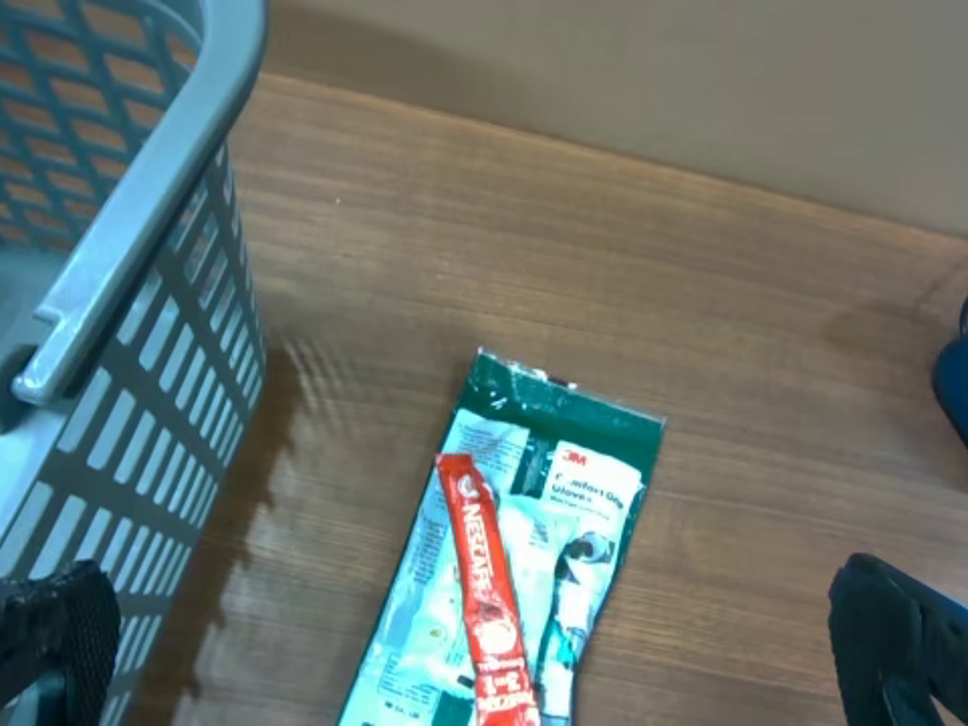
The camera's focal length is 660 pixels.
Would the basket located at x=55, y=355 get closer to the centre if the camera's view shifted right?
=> no
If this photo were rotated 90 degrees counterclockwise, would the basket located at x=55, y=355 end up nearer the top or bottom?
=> bottom
